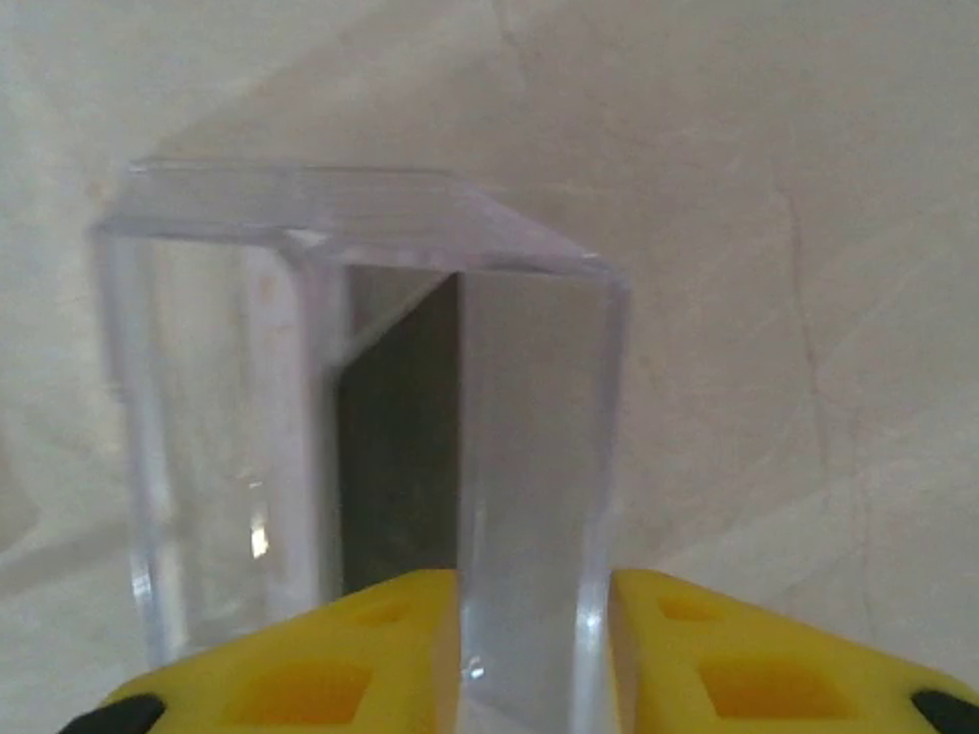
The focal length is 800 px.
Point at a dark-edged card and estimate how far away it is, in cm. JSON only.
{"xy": [399, 432], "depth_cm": 15.6}
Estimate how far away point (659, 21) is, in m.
0.136
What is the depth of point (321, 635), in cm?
7.4
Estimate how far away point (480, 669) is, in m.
0.174
